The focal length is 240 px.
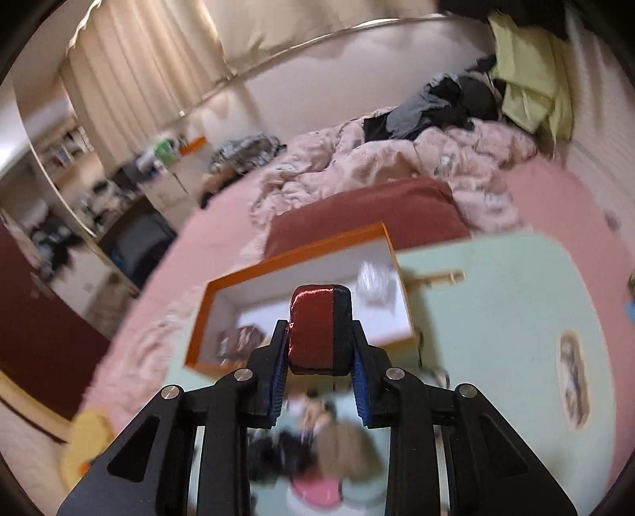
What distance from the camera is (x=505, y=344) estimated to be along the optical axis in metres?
0.16

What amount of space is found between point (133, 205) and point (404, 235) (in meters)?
1.98

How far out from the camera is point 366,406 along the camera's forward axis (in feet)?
0.21

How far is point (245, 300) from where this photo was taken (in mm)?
327

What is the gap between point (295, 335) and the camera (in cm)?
9.9

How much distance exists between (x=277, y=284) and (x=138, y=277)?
5.660ft

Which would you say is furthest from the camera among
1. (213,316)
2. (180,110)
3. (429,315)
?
(180,110)

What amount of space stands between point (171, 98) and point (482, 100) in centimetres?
172.2

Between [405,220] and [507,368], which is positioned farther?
[405,220]

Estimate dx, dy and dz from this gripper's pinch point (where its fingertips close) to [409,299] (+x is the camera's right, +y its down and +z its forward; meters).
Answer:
(0.099, -0.004, 0.112)

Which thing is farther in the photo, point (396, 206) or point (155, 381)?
point (155, 381)

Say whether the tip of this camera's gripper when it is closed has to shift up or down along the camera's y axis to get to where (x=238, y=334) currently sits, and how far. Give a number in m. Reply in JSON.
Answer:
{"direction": "down", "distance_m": 0.044}

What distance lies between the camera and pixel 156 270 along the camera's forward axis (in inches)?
40.06

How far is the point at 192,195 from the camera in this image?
1.29m

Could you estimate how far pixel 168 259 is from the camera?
1028mm

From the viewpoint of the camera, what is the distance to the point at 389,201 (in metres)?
0.36

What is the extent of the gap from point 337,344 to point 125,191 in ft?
7.06

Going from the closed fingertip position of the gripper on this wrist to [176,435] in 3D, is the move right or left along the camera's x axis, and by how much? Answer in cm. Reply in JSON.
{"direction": "left", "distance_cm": 3.9}

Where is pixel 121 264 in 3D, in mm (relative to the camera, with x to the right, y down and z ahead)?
(-1431, -31, 1388)

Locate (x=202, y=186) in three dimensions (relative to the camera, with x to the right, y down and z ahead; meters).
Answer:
(-0.667, -0.489, 1.278)

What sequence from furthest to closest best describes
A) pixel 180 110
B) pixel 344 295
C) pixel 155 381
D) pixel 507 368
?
pixel 180 110, pixel 155 381, pixel 507 368, pixel 344 295

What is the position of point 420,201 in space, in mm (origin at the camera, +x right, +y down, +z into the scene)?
(162, -103, 339)

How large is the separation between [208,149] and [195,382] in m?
1.56

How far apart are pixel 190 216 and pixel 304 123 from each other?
86.9 cm

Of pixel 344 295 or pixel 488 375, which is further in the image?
pixel 488 375

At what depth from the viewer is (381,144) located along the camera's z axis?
0.52m

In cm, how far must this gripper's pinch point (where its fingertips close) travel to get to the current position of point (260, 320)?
19.5
